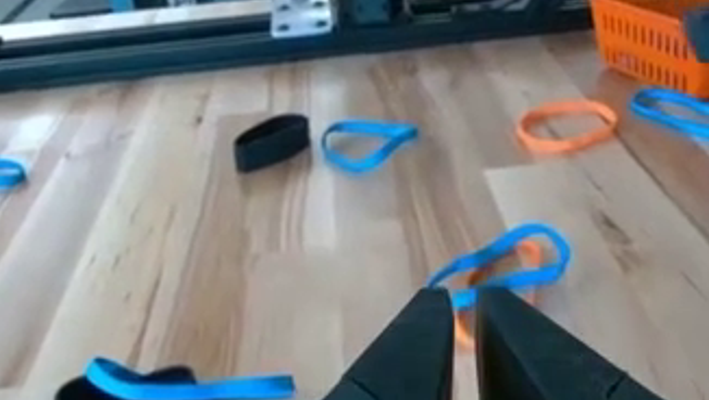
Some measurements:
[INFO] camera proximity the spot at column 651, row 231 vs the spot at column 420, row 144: The spot at column 651, row 231.
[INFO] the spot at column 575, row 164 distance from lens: 15.8 in.
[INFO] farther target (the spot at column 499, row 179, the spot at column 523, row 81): The spot at column 523, row 81.
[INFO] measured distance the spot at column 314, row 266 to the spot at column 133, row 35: 14.0 in.
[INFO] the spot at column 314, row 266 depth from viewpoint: 13.8 in.
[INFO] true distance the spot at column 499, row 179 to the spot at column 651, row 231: 3.5 in.
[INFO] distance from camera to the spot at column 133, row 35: 24.1 in.
